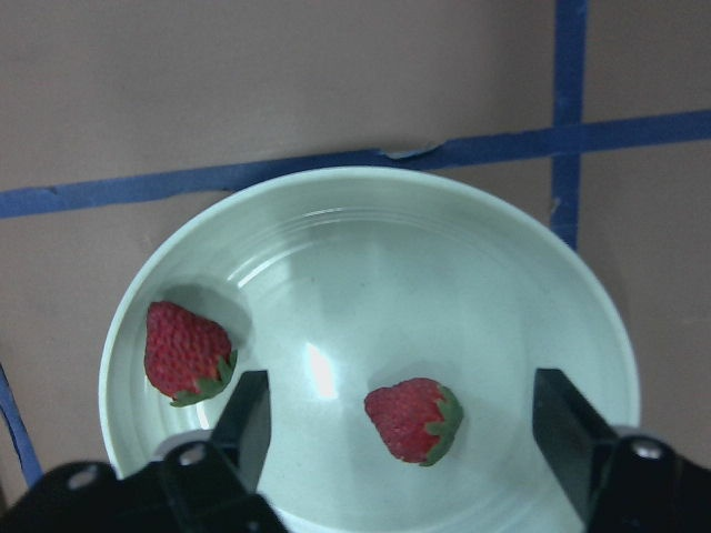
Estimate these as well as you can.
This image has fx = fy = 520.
1. How do the spot at pixel <676, 456> and the spot at pixel <252, 439> compare, which is closer to the camera?
The spot at pixel <676, 456>.
2. What distance separates the spot at pixel <477, 319> from the camera, in inches?
About 7.6 inches.
3. Could you estimate how far the spot at pixel <666, 271> is from the camera, in inches?
About 7.5 inches.
4. Camera distance of the spot at pixel <630, 312>, in inches?
About 7.7 inches.
5. How far away from the viewer does the spot at pixel <667, 380> sit, in inches?
About 8.1 inches.
6. Could you estimate how far the spot at pixel <151, 412> is from the camera, in inches?
About 8.1 inches.
7. Report the point-to-point distance between the spot at pixel <252, 439> and the spot at pixel <666, 271>. Answer in inches.
About 6.2 inches.
